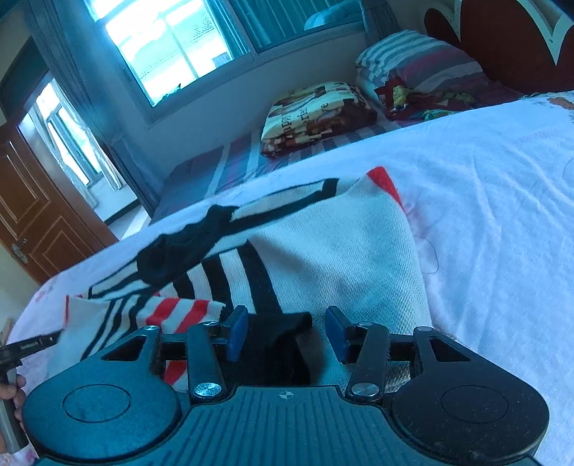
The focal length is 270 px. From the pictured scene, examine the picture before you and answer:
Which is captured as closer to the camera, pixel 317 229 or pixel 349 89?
pixel 317 229

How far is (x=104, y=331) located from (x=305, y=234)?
0.26 m

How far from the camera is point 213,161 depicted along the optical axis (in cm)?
142.2

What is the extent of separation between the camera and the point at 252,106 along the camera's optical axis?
147.7 centimetres

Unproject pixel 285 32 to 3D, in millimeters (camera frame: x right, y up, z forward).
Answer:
(-17, 1387, 1298)

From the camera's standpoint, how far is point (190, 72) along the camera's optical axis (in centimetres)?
143.0

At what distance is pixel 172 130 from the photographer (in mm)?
1513

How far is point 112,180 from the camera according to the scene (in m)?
2.87

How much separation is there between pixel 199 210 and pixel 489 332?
0.36 meters

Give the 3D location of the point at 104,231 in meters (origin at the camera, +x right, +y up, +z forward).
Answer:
(-1.702, 0.158, 2.046)

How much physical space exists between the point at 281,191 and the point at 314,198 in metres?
0.05

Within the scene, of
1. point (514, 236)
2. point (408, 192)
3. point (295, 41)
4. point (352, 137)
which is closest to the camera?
point (514, 236)

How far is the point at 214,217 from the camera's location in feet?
1.04

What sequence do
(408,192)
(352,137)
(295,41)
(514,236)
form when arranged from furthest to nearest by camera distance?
1. (295,41)
2. (352,137)
3. (408,192)
4. (514,236)

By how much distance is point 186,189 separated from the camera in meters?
1.29

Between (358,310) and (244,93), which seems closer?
(358,310)

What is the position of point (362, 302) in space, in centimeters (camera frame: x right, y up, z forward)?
(4.6, -3.4, 15.7)

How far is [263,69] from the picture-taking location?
1.34 metres

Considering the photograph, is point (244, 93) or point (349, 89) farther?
point (244, 93)

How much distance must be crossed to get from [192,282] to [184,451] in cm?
21.6

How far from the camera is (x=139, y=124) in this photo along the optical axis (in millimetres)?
1453

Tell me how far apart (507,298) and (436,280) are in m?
0.05

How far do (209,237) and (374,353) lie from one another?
10.12 inches
